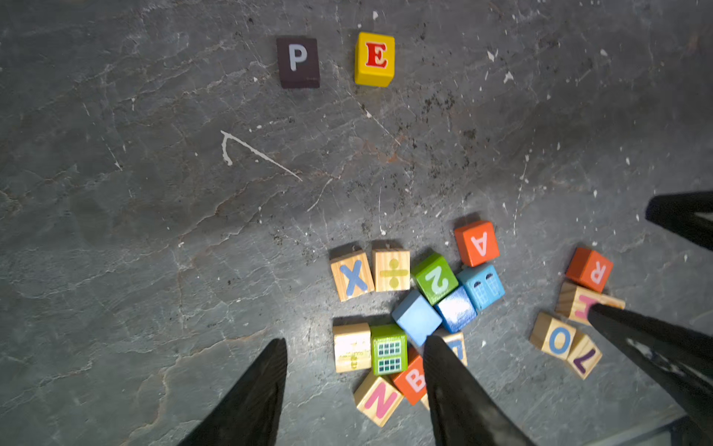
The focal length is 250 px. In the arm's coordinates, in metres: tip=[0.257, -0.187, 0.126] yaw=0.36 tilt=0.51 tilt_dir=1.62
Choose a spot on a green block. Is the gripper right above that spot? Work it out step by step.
Green block: pixel (436, 281)
Spot straight below the gripper: (334, 283)
Offset right in the image ~ 0.086 m
Offset up in the image ~ -0.002 m
Image right, in the arm's axes = (cos(yaw), sin(yaw)) = (cos(0.36), sin(0.36)) = (0.936, 0.352)
Image up, in the arm's axes = (-sin(yaw), cos(yaw)) = (-0.352, 0.936)
Move = offset right * image right + offset up * image up = 0.086 * (0.936, 0.352) + (-0.002) * (-0.352, 0.936) = (0.081, 0.028) m
New position = tip + move = (0.257, -0.187) + (0.081, 0.028) = (0.338, -0.159) m
Distance to move = sqrt(0.081**2 + 0.028**2) = 0.086 m
Lined up (within 0.02 m)? 0.086 >= 0.02, so no
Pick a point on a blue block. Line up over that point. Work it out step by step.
Blue block: pixel (417, 318)
Spot straight below the gripper: (334, 283)
Offset right in the image ~ 0.069 m
Offset up in the image ~ -0.030 m
Image right, in the arm's axes = (cos(yaw), sin(yaw)) = (cos(0.36), sin(0.36)) = (0.936, 0.352)
Image up, in the arm's axes = (-sin(yaw), cos(yaw)) = (-0.352, 0.936)
Move = offset right * image right + offset up * image up = 0.069 * (0.936, 0.352) + (-0.030) * (-0.352, 0.936) = (0.075, -0.004) m
New position = tip + move = (0.257, -0.187) + (0.075, -0.004) = (0.332, -0.191) m
Distance to move = sqrt(0.075**2 + (-0.004)**2) = 0.075 m
Lined up to begin with (within 0.02 m)? 0.075 >= 0.02, so no
